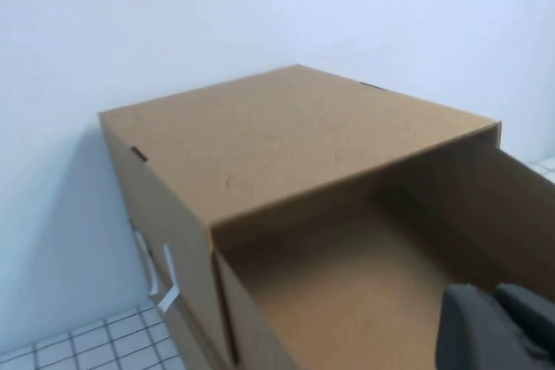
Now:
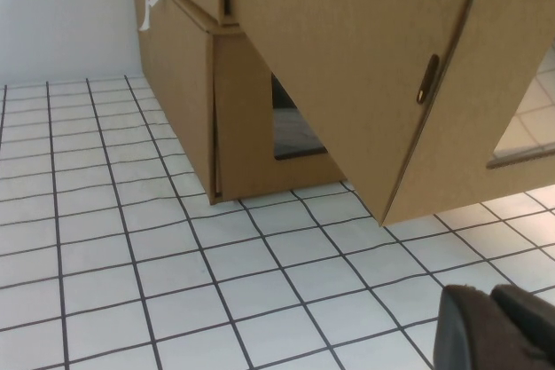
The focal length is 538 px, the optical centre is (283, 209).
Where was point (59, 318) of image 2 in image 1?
out of view
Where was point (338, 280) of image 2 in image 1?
out of view
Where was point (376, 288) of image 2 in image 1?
out of view
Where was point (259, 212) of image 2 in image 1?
out of view
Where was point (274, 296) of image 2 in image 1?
out of view
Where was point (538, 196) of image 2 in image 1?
out of view
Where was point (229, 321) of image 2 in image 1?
out of view
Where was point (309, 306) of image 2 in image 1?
out of view
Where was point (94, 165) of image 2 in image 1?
out of view
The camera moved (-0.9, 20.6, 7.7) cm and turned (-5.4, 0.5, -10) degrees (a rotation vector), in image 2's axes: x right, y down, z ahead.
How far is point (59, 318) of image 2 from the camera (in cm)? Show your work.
Match in image 1: out of view, so can't triangulate
Depth ~ 28.1 cm
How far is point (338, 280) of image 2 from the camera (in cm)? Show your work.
Match in image 1: out of view, so can't triangulate
Depth ~ 31.2 cm
